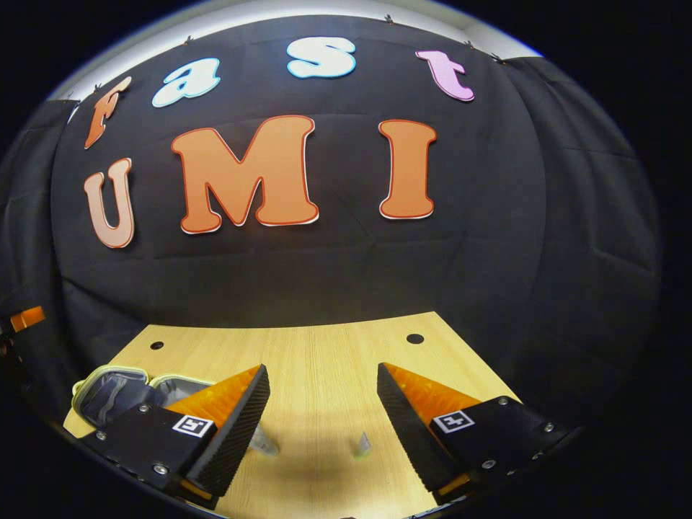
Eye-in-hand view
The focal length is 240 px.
How far into the scene is point (510, 270), counting from the camera? Roughly is fine.
Looks like 25in.
what is distance between the table at (315, 354) and point (396, 203)
Roughly is fine.
I get 20in.
Identify the one closer to the camera: point (347, 241) or point (206, 427).
Point (206, 427) is closer.
Are the camera and the table at (315, 354) separated by more than 56in? True or false?
False
Roughly how far is point (353, 349) from point (347, 241) in the actual scene? Roughly is fine.
roughly 13in
